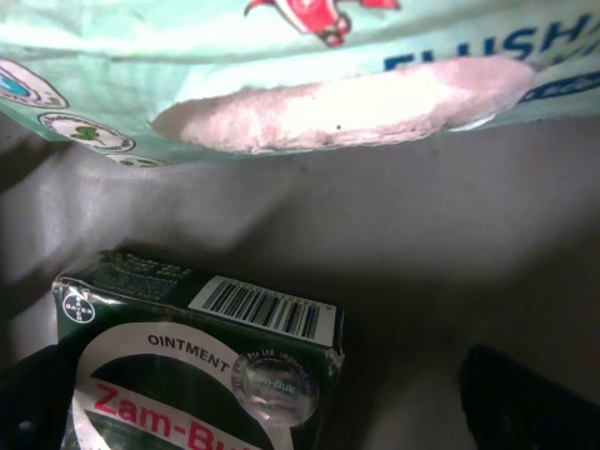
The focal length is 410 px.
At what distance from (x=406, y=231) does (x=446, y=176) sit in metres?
0.014

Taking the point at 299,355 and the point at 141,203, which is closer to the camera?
the point at 299,355

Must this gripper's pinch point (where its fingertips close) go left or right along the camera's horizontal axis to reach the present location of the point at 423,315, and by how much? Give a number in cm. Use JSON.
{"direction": "right", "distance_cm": 3.7}

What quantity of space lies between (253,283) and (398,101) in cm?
6.3

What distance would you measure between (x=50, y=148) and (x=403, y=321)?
3.82 inches

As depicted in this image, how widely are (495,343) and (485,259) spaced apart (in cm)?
2.0

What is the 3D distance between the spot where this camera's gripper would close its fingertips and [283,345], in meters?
0.019

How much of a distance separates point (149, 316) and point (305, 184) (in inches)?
1.76

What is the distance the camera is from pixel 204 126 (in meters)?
0.054

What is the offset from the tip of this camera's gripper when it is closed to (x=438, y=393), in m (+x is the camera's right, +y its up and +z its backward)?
(0.042, -0.006, -0.005)

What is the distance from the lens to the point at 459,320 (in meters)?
0.095

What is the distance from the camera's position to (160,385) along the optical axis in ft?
0.284

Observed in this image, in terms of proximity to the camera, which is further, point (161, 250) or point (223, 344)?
point (161, 250)

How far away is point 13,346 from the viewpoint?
108mm

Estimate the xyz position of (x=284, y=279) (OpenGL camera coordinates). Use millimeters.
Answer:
(-4, -13, -99)

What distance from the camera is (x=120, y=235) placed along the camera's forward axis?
0.335ft

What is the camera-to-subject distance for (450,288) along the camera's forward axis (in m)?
0.094

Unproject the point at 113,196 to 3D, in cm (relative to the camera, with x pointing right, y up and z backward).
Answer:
(-4.8, 0.7, -10.0)

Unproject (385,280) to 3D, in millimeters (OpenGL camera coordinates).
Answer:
(19, -13, -95)

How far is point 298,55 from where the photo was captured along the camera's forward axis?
0.041 meters

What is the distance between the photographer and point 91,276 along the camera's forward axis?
0.287 ft

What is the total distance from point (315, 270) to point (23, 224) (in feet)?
0.257

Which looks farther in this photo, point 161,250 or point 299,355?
point 161,250

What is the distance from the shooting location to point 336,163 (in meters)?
0.091
